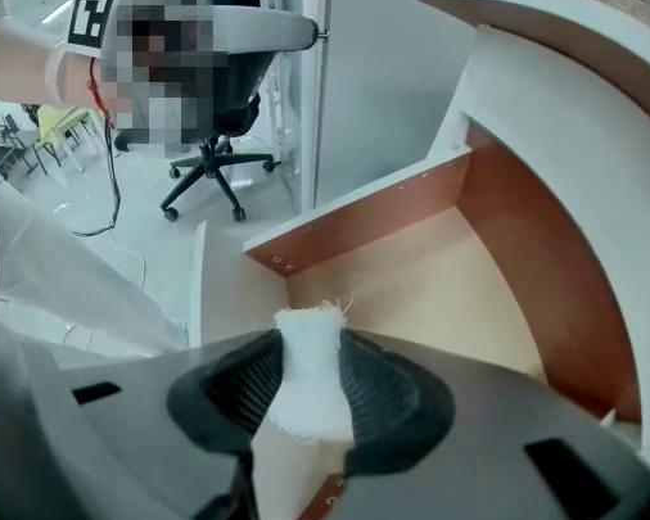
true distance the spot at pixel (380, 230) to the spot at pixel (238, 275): 178 millimeters
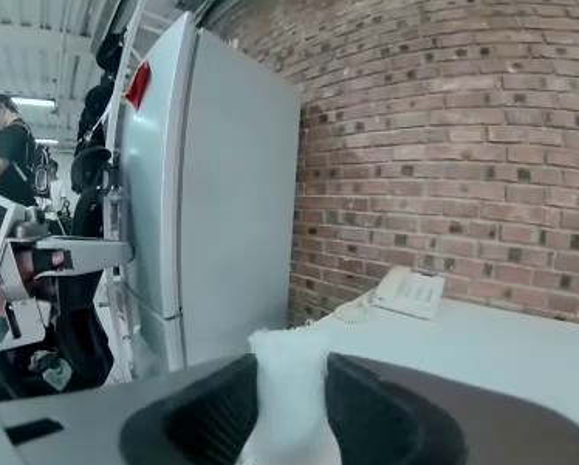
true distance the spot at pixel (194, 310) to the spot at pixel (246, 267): 226 millimeters
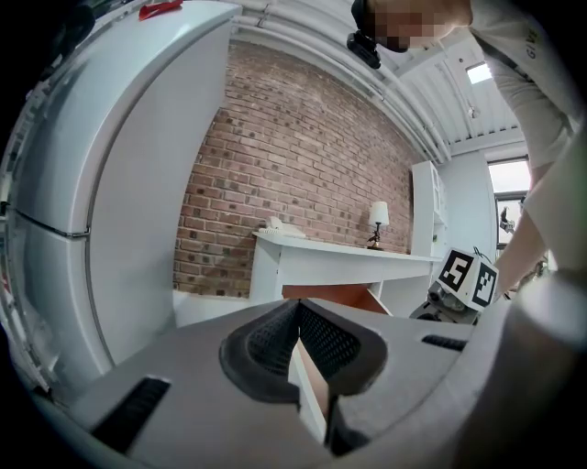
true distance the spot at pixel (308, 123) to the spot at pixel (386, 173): 930 millimeters
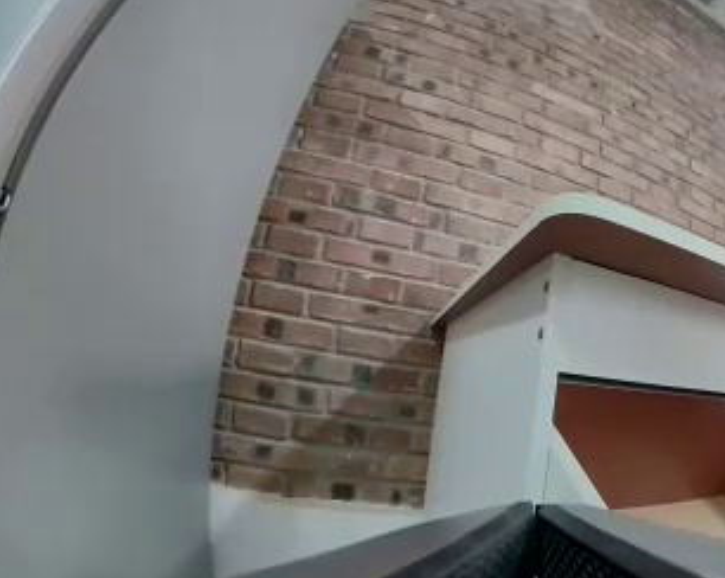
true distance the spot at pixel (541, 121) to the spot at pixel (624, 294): 816 millimeters
